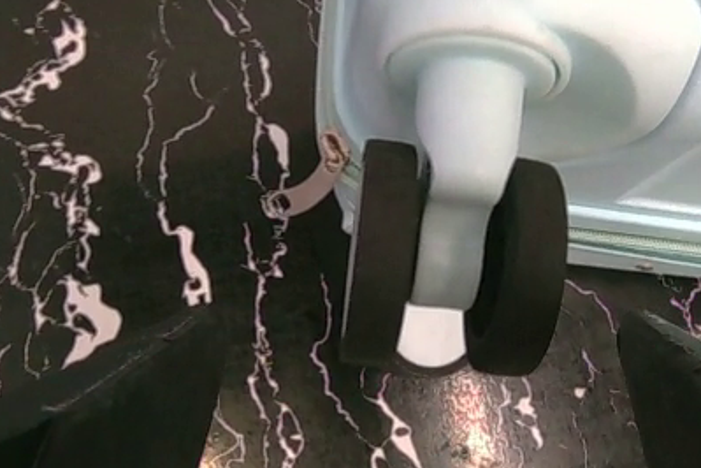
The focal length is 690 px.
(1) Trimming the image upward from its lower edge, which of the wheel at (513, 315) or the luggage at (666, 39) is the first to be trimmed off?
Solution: the wheel
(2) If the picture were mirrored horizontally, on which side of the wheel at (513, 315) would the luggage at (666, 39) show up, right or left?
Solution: left
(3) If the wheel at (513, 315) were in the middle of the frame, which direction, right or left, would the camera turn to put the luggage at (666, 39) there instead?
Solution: right
